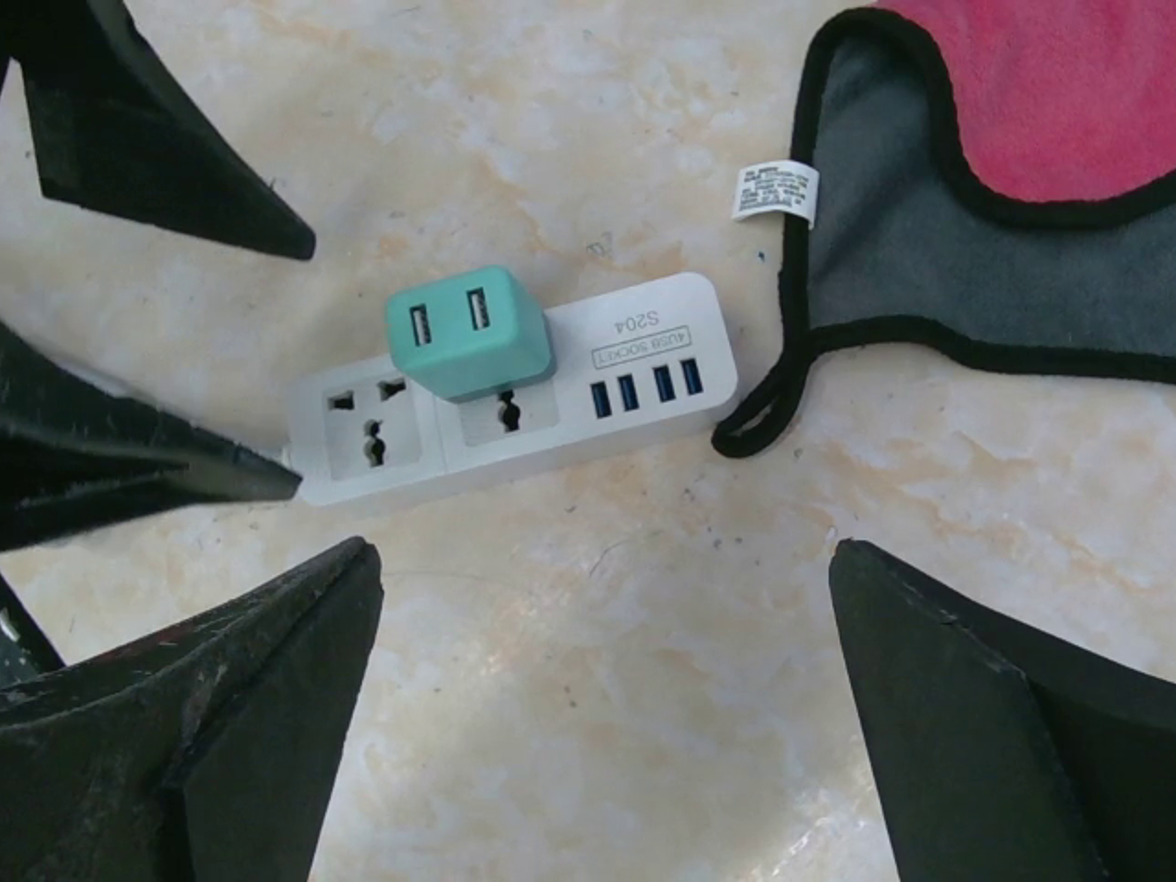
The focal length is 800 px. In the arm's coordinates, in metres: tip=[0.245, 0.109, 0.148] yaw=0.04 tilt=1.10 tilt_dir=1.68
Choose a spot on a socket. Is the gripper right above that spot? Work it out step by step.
Socket: at (638, 390)
Spot straight below the gripper: (667, 590)
Gap right in the image: about -0.006 m
Gap up in the image: about 0.063 m
Image right, in the arm's axes = (cos(yaw), sin(yaw)) = (cos(0.04), sin(0.04)) = (0.999, 0.040)
Image up, in the arm's axes = (-sin(yaw), cos(yaw)) = (-0.040, 0.999)
Move = gap right * image right + gap up * image up = -0.006 * (0.999, 0.040) + 0.063 * (-0.040, 0.999) = (-0.009, 0.063) m
Goal = tip + move = (0.245, 0.109) + (-0.009, 0.063) = (0.236, 0.172) m
Length of the move = sqrt((-0.009)^2 + 0.063^2) = 0.064 m
Lined up (within 0.02 m)? 0.064 >= 0.02, so no
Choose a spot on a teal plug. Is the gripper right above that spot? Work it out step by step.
Teal plug: at (465, 322)
Spot straight below the gripper: (667, 590)
Gap right in the image: about -0.051 m
Gap up in the image: about 0.072 m
Image right, in the arm's axes = (cos(yaw), sin(yaw)) = (cos(0.04), sin(0.04)) = (0.999, 0.040)
Image up, in the arm's axes = (-sin(yaw), cos(yaw)) = (-0.040, 0.999)
Move = gap right * image right + gap up * image up = -0.051 * (0.999, 0.040) + 0.072 * (-0.040, 0.999) = (-0.054, 0.070) m
Goal = tip + move = (0.245, 0.109) + (-0.054, 0.070) = (0.191, 0.179) m
Length of the move = sqrt((-0.054)^2 + 0.070^2) = 0.088 m
Lined up (within 0.02 m)? 0.088 >= 0.02, so no
